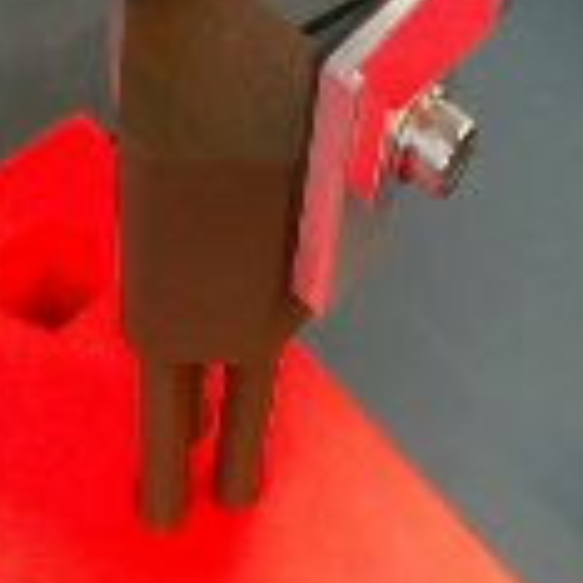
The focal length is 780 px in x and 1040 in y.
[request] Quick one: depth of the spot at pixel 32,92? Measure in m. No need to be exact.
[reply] 0.31 metres
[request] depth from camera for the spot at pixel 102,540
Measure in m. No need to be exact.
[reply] 0.19 metres
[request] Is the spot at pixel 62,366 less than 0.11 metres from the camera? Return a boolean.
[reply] false
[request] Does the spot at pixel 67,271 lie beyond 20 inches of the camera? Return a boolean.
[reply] false
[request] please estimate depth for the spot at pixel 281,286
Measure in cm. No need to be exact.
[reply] 14 centimetres
